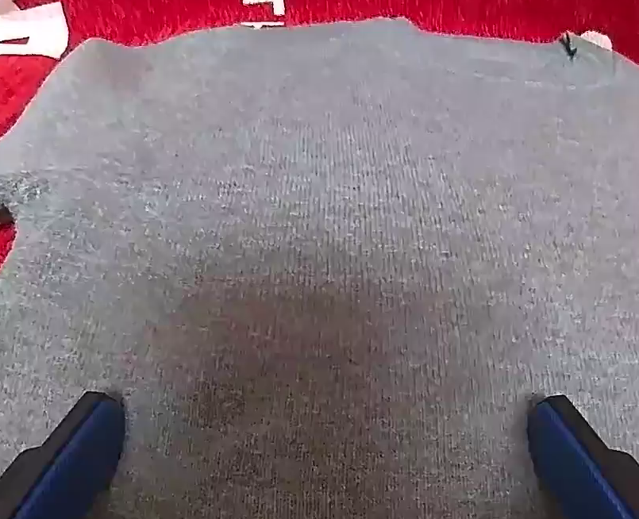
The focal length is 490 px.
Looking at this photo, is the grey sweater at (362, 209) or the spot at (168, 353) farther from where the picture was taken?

The grey sweater at (362, 209), it's more distant.

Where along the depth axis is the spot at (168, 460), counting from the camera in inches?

Close to 4.0 in.

